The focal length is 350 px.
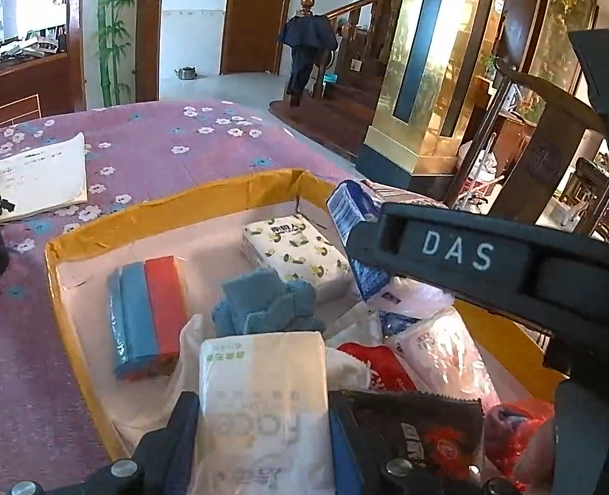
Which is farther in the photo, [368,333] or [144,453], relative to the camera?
[368,333]

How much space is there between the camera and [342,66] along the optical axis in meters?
3.329

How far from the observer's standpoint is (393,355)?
0.521ft

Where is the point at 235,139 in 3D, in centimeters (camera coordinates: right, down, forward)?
(-9.1, -15.0, 45.9)

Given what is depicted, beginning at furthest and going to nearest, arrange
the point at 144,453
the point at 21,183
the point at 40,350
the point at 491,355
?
1. the point at 21,183
2. the point at 491,355
3. the point at 40,350
4. the point at 144,453

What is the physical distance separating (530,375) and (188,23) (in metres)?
4.783

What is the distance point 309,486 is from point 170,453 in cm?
4.2

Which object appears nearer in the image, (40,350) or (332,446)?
(332,446)

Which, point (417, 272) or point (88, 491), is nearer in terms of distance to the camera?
point (88, 491)

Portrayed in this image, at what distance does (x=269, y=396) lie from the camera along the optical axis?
104 mm

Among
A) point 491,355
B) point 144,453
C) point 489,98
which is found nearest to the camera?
point 144,453

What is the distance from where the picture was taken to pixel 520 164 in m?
0.759

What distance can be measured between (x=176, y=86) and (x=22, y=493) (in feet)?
14.138

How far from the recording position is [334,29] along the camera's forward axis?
2696mm

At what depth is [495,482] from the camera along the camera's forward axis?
63mm

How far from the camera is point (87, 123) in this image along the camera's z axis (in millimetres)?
450

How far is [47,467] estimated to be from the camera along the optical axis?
0.111 meters

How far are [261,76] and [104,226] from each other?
499.8cm

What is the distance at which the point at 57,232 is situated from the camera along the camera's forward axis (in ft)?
0.825

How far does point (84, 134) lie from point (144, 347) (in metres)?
0.417

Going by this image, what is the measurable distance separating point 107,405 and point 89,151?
1.201 ft

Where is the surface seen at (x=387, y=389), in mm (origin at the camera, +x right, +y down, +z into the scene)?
(38, 61, 143)

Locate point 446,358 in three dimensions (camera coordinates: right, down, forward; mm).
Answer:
(77, 55, 167)
